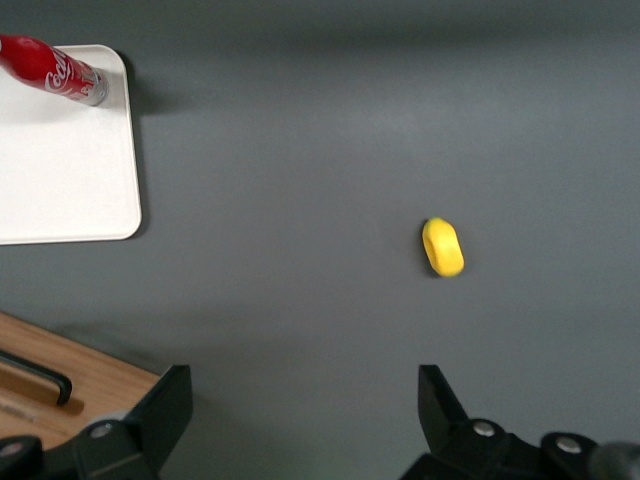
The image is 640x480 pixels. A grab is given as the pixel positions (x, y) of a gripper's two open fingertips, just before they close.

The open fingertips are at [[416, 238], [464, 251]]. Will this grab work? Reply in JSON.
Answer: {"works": true}

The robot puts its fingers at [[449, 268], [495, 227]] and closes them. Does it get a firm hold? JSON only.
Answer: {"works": false, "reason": "finger_hits_object"}

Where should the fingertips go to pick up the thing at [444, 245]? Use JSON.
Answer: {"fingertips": [[414, 256], [464, 240]]}

